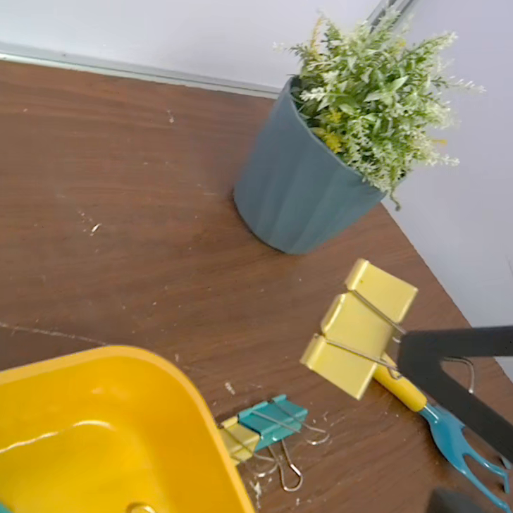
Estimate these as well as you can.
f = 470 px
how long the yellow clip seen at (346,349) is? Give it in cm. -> 5 centimeters
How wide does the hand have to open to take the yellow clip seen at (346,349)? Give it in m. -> 0.03 meters
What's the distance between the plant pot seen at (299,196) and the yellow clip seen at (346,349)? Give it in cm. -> 23 centimeters
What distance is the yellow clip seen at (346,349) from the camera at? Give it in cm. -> 20 centimeters
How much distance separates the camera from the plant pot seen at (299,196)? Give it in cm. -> 42 centimeters
